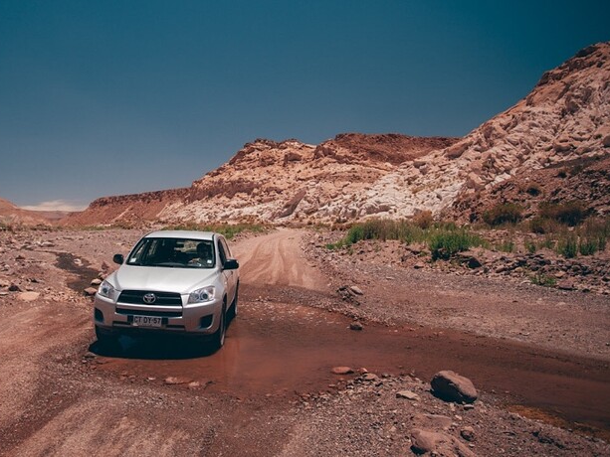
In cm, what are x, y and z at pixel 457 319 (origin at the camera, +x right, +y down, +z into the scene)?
(308, 184, 900)

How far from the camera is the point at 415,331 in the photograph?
8.16 m

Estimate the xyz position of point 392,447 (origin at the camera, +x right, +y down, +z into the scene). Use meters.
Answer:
(0.77, 1.92, 3.88)

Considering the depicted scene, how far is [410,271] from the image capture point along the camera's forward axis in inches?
554

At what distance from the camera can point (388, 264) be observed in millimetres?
15654

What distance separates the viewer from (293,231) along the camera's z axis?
35957 millimetres

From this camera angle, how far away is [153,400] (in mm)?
4669

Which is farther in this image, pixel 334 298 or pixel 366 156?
pixel 366 156

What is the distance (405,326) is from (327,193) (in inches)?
1950

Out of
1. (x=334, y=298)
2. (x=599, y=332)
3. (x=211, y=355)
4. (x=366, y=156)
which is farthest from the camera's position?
(x=366, y=156)

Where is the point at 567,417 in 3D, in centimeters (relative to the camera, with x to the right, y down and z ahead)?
(276, 199, 469)

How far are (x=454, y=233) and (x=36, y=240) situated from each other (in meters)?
22.1

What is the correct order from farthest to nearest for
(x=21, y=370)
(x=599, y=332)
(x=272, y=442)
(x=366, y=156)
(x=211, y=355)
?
(x=366, y=156)
(x=599, y=332)
(x=211, y=355)
(x=21, y=370)
(x=272, y=442)

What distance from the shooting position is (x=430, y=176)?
44.7 meters

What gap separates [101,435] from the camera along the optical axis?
12.7 feet

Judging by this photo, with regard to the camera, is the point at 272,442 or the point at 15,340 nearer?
the point at 272,442

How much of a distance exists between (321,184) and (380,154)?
16.8 metres

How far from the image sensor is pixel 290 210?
196ft

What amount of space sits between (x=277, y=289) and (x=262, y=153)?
69.3 metres

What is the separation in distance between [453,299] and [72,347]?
804cm

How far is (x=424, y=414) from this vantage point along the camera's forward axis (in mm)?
4458

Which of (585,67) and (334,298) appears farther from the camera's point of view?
(585,67)

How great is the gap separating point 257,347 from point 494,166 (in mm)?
33411
